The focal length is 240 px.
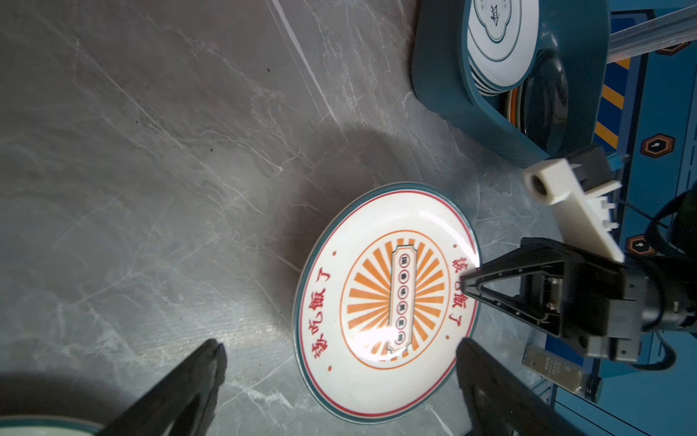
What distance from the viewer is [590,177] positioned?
0.191m

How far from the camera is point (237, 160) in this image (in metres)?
0.180

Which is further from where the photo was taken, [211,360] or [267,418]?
[267,418]

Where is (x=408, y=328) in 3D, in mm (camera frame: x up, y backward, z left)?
(-95, -218, -61)

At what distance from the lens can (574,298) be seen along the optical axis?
19.5cm

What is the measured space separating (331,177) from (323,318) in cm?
11.2

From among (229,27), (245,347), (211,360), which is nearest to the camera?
(211,360)

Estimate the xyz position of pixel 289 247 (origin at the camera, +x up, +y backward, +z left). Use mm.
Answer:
(-27, -208, 43)

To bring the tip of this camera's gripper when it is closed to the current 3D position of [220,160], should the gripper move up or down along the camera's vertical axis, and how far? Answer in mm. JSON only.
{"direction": "up", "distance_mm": 86}

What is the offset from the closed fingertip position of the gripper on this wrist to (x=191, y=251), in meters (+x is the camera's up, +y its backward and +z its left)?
(0.026, -0.076, 0.102)

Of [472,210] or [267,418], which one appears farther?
[472,210]

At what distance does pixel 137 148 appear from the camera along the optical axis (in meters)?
0.150

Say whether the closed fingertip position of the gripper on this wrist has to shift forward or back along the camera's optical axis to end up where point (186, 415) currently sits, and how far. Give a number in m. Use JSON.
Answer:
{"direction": "back", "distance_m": 0.020}

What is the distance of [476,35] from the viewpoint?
0.270 meters

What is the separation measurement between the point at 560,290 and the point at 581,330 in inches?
1.10

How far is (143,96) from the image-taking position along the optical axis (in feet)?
0.487

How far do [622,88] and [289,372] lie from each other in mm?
865

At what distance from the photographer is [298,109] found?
0.200 m

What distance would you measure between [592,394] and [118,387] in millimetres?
663

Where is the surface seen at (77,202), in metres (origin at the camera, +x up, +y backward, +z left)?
(0.006, -0.138, 0.149)

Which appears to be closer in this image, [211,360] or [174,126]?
[211,360]

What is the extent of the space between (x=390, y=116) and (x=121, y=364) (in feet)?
0.927

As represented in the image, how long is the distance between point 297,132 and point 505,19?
0.298 metres

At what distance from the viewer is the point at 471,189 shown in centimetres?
34.2

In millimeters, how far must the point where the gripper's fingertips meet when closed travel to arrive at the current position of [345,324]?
99

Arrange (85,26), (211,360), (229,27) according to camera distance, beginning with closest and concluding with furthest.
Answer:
(211,360)
(85,26)
(229,27)

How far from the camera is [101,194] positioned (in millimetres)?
143
